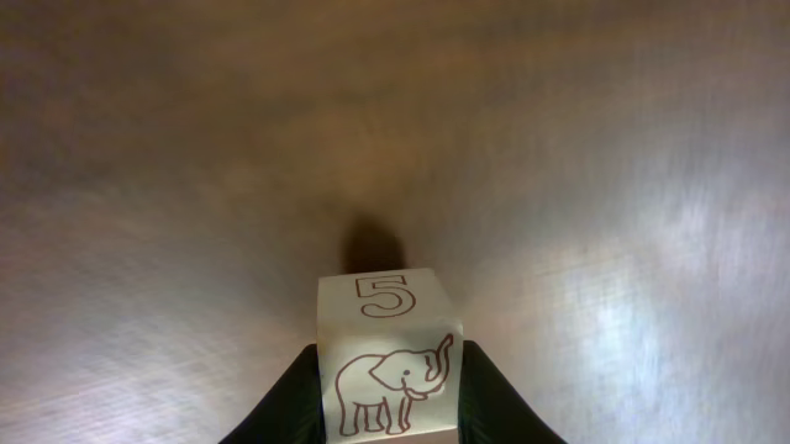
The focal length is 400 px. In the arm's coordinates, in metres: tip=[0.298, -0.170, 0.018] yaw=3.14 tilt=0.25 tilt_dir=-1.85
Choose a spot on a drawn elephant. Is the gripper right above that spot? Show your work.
Drawn elephant: at (390, 380)
Spot straight below the gripper: (392, 364)
Error right in the picture: about -0.001 m
Error up in the picture: about 0.000 m
Picture right, in the arm's axes = (cos(yaw), sin(yaw)) = (cos(3.14), sin(3.14)) = (-1.000, 0.002)
Picture up, in the arm's axes = (-sin(yaw), cos(yaw)) = (-0.002, -1.000)
Move = error right * picture right + error up * picture up = -0.001 * (-1.000, 0.002) + 0.000 * (-0.002, -1.000) = (0.001, 0.000) m
Goal = tip + move = (0.298, -0.170) + (0.001, 0.000) = (0.299, -0.170) m
Distance to move = sqrt(0.001^2 + 0.000^2) = 0.001 m
Lined up (within 0.02 m)? 0.001 < 0.02, so yes
